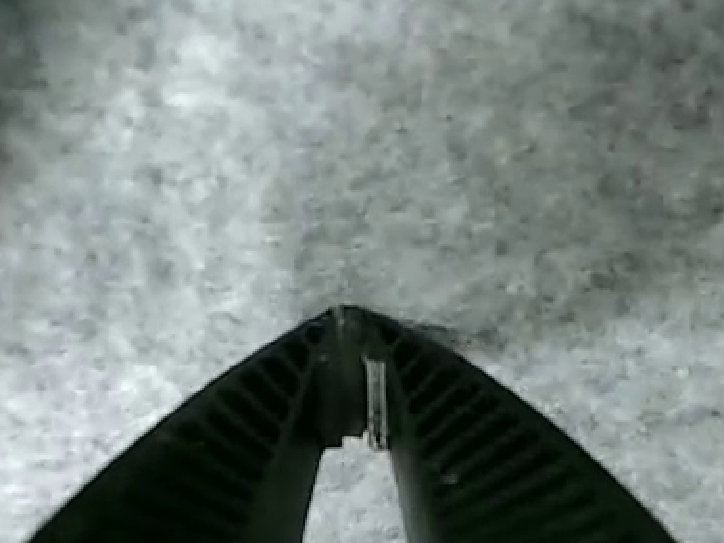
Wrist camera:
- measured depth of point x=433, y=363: 112 mm
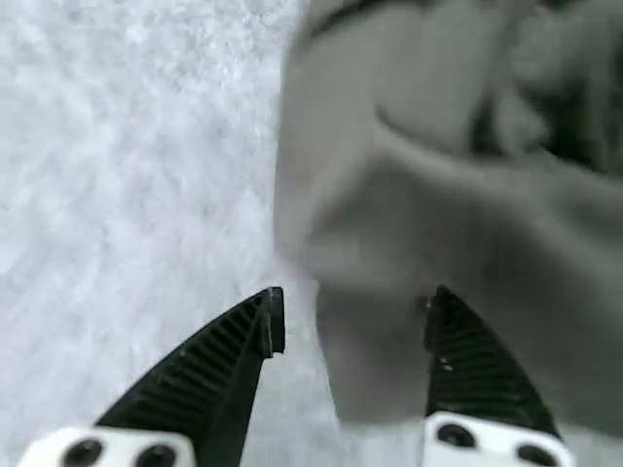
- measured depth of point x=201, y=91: 133 mm
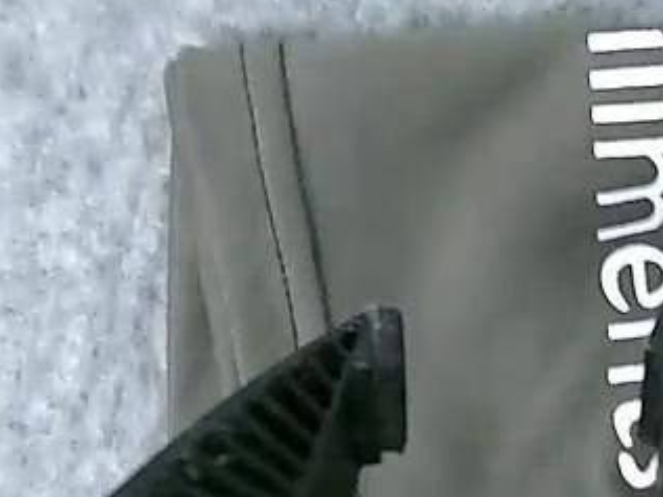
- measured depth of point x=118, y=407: 185 mm
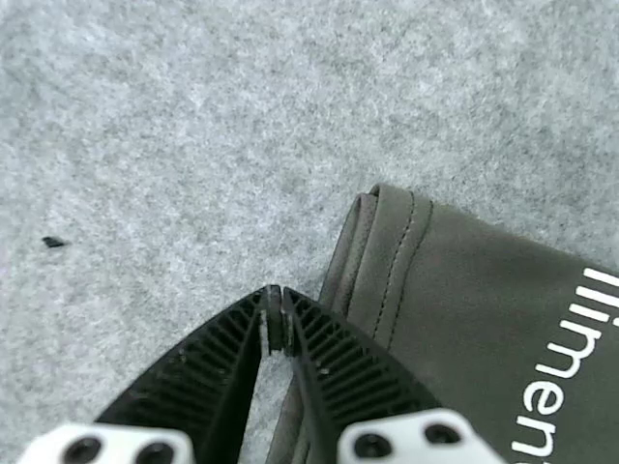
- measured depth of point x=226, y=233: 144 mm
